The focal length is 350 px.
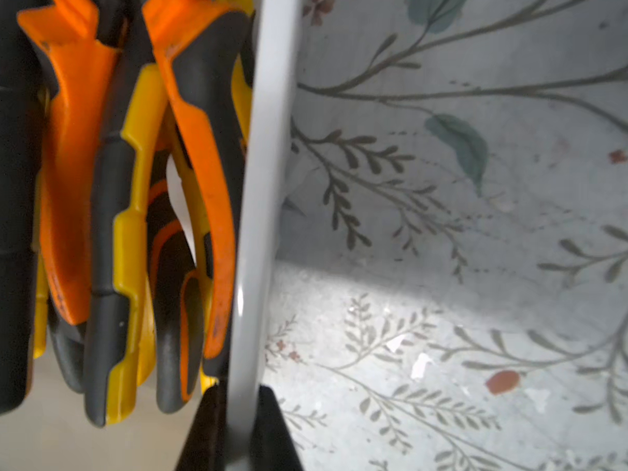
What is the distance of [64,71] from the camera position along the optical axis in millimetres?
64

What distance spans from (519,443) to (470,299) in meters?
0.053

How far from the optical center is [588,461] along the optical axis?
0.145 m

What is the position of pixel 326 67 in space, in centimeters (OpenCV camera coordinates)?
(0.3, -5.3, 11.6)

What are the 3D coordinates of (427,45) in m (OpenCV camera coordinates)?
(0.033, -0.055, 0.112)

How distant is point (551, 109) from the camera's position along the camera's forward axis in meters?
0.114

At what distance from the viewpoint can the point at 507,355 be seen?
0.450 ft

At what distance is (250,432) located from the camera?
7.5 centimetres

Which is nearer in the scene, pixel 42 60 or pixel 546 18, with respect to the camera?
pixel 42 60

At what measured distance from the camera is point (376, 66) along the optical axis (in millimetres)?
115

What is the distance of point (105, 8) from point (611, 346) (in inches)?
6.66

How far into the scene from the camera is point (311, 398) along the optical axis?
0.152m

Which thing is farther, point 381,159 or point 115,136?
point 381,159

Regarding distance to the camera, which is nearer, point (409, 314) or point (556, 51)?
point (556, 51)

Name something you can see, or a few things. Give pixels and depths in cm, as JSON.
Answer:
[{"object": "pliers", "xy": [82, 171], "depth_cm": 7.2}]

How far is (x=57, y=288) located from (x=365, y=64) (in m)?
0.109

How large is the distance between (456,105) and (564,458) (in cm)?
11.9

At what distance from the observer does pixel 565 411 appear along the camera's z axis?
141mm
